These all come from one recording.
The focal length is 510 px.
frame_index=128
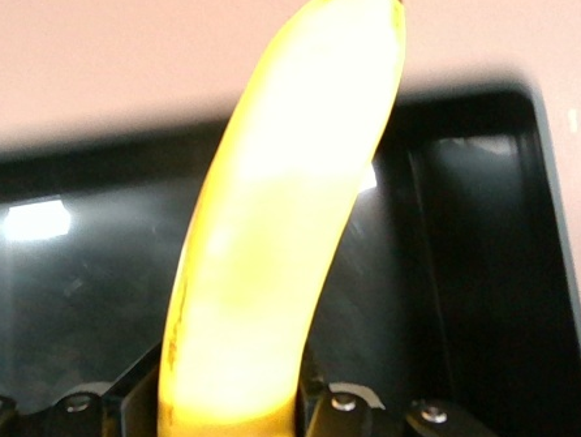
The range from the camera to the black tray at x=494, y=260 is 217mm.
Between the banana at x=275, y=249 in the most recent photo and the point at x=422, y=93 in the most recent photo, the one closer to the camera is the banana at x=275, y=249 in the most recent photo.
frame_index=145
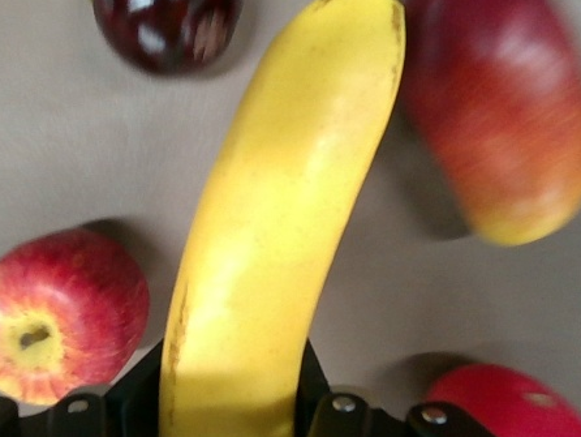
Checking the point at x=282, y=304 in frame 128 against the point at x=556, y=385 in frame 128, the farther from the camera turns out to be the point at x=556, y=385 in frame 128.
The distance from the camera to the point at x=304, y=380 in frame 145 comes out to 134mm.
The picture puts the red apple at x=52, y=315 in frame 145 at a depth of 197mm.
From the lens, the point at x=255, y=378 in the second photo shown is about 123mm away.
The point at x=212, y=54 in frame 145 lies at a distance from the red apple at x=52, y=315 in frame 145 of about 122mm.
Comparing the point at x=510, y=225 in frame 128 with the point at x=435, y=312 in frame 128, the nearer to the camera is the point at x=510, y=225 in frame 128.
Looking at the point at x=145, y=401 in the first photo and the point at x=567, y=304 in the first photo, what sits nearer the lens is the point at x=145, y=401 in the first photo.
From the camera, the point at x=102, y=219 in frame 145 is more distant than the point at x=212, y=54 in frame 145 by 53mm.
